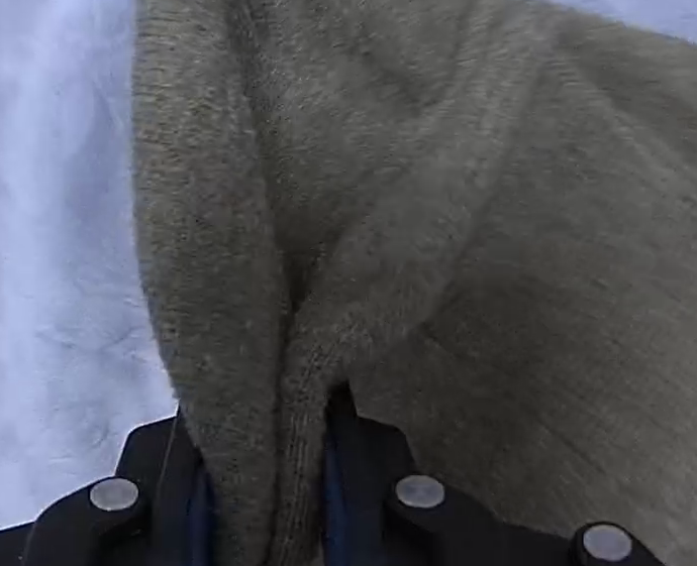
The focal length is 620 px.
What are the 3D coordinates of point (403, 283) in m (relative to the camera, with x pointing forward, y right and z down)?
(0.117, 0.010, 0.000)

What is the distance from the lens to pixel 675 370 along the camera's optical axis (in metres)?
0.151

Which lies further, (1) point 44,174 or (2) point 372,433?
(1) point 44,174

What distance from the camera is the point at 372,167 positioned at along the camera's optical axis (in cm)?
12.1

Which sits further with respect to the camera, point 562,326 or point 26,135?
point 26,135

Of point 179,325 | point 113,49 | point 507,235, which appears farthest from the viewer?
point 113,49

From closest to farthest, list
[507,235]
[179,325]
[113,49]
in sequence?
[179,325] < [507,235] < [113,49]

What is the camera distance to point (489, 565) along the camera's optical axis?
6.8cm

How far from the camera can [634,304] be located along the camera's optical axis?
15.1 centimetres

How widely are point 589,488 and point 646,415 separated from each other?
0.024 m

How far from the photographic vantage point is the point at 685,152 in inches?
5.94

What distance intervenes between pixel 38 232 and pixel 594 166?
202 millimetres

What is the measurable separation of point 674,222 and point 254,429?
0.404 ft

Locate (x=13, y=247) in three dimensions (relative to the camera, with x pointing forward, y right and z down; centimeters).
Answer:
(23.2, -13.8, -1.2)

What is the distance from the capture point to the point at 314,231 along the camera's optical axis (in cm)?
11.6

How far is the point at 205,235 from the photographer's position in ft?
0.324

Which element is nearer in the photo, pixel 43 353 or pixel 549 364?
pixel 549 364

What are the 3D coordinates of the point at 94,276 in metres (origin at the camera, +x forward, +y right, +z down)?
(0.221, -0.095, -0.001)

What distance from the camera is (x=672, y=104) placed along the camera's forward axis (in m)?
0.148

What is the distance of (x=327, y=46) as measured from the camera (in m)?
0.123

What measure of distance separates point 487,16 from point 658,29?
0.177 feet

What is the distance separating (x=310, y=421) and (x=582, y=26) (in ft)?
0.403

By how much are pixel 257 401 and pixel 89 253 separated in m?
0.150
